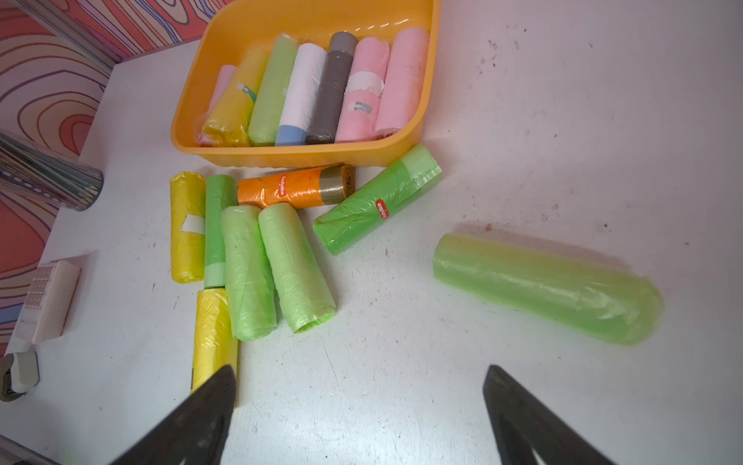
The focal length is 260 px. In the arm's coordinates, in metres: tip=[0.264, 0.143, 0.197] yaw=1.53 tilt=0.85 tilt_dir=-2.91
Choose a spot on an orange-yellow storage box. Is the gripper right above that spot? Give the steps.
Orange-yellow storage box: pixel (280, 159)
Spot straight below the gripper: (413, 349)
Offset right in the picture: about -0.143 m
Offset up in the picture: about 0.199 m
Picture right, in the arm's axes = (cos(yaw), sin(yaw)) = (cos(1.53), sin(1.53)) = (0.041, 0.999)
Picture up, in the arm's axes = (-sin(yaw), cos(yaw)) = (-0.999, 0.041)
Move = offset right * picture right + offset up * picture up = -0.143 * (0.041, 0.999) + 0.199 * (-0.999, 0.041) = (-0.205, -0.135) m
Target = tip + move = (0.264, 0.143) + (-0.205, -0.135) = (0.059, 0.008) m
Distance to move = sqrt((-0.205)^2 + (-0.135)^2) = 0.245 m
Lined up (within 0.02 m)? 0.245 >= 0.02, so no
